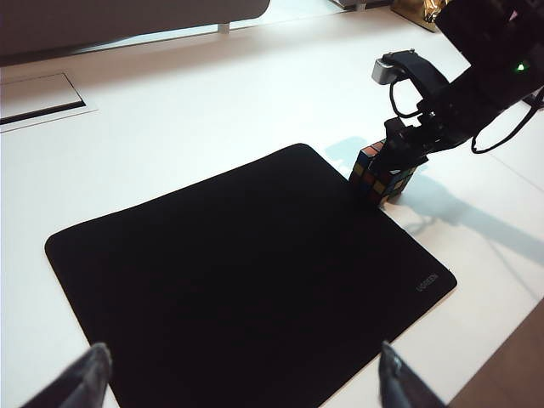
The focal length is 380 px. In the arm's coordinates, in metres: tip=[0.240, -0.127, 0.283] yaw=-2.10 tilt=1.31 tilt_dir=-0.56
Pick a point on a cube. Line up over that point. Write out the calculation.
Cube: pixel (378, 174)
Spot straight below the gripper: below the picture
Gap right in the picture ≈ 0.156 m
Gap up in the picture ≈ 0.338 m
Picture right, in the arm's axes = (cos(yaw), sin(yaw)) = (cos(-2.10), sin(-2.10)) = (-0.505, -0.863)
Picture up, in the arm's axes = (-sin(yaw), cos(yaw)) = (0.863, -0.505)
Move = gap right · picture right + gap up · picture up = 0.156 · (-0.505, -0.863) + 0.338 · (0.863, -0.505) = (0.213, -0.305) m
Goal = tip + move = (0.240, -0.127) + (0.213, -0.305) = (0.453, -0.432) m
Distance to move = √(0.213² + (-0.305)²) = 0.372 m
Lined up already (within 0.02 m)? 0.372 ≥ 0.02, so no
